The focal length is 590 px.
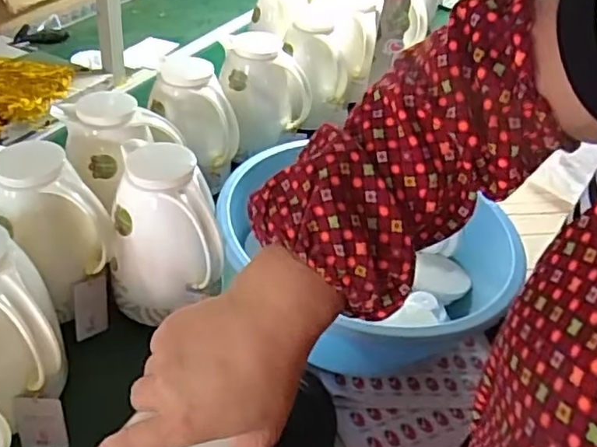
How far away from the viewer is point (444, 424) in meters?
0.71

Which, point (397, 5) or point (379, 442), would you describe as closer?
point (379, 442)

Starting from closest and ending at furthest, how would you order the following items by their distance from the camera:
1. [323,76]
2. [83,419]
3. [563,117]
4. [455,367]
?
[563,117] → [83,419] → [455,367] → [323,76]

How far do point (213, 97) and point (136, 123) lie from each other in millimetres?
156

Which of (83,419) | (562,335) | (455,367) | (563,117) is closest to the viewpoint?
(562,335)

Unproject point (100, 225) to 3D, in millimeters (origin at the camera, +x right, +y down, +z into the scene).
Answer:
(-236, 1, 692)

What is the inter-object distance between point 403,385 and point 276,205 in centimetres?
42.5

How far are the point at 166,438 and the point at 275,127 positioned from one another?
70.9cm

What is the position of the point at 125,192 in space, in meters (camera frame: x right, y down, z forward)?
(-0.204, -0.037, 0.679)

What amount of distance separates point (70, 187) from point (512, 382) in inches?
20.34

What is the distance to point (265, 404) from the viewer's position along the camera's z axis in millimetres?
361

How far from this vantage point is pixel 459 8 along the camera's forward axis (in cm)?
36.4

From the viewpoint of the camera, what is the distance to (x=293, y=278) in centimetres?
36.7

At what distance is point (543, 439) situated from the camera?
0.29m

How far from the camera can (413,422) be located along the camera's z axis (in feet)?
2.31

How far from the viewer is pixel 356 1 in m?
1.38

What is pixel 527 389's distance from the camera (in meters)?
0.31

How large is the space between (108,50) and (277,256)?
100.1 cm

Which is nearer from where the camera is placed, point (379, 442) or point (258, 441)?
point (258, 441)

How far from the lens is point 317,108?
1142 mm

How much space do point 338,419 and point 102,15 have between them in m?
0.90

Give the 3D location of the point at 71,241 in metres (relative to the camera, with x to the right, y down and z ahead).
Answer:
(-0.271, 0.020, 0.688)
